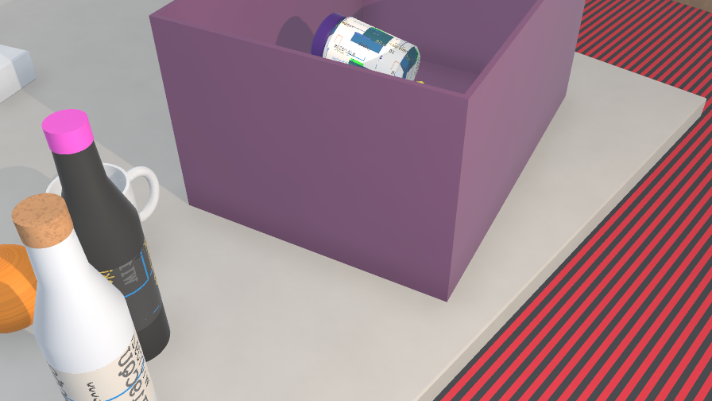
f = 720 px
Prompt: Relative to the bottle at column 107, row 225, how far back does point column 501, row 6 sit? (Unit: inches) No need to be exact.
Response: 15

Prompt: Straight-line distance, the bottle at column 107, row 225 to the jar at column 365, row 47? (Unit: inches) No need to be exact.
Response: 13

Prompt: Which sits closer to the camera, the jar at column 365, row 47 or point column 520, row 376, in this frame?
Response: jar at column 365, row 47

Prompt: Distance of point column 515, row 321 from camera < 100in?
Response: Yes

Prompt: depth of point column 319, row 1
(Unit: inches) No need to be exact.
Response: 35

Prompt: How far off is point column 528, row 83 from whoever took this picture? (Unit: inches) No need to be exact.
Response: 28

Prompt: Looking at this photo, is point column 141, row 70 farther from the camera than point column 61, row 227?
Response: Yes

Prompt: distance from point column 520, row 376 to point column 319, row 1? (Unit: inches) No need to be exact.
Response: 39

